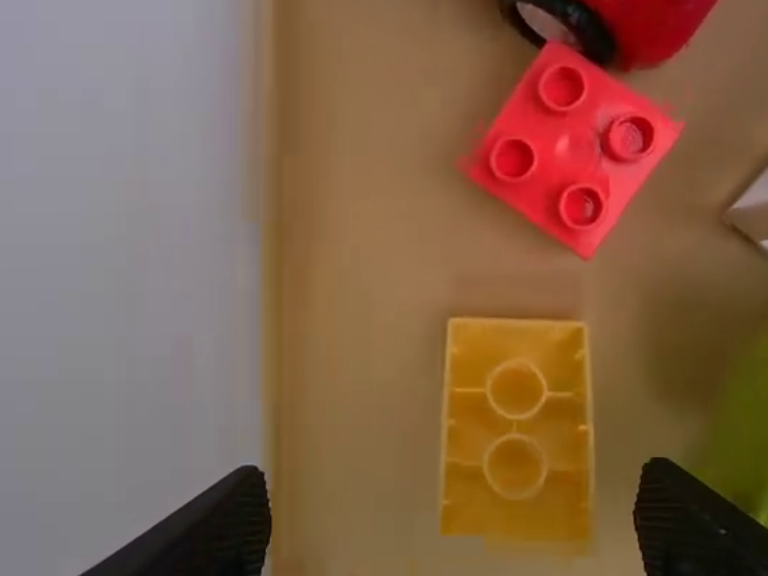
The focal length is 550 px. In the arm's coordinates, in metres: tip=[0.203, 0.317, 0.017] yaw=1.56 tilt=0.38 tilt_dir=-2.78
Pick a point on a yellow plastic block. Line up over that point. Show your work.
Yellow plastic block: at (516, 431)
Going straight down, the gripper lands at: (471, 436)
Gap right in the picture ~ 0.010 m
Gap up in the picture ~ 0.001 m
Picture right, in the arm's axes = (cos(yaw), sin(yaw)) = (cos(1.56), sin(1.56)) = (0.011, 1.000)
Picture up, in the arm's axes = (-sin(yaw), cos(yaw)) = (-1.000, 0.011)
Move = gap right * picture right + gap up * picture up = 0.010 * (0.011, 1.000) + 0.001 * (-1.000, 0.011) = (-0.001, 0.010) m
Goal = tip + move = (0.203, 0.317) + (-0.001, 0.010) = (0.202, 0.327) m
Distance to move = sqrt((-0.001)**2 + 0.010**2) = 0.010 m
Lined up before the move (within 0.02 m)? 0.010 < 0.02, so yes
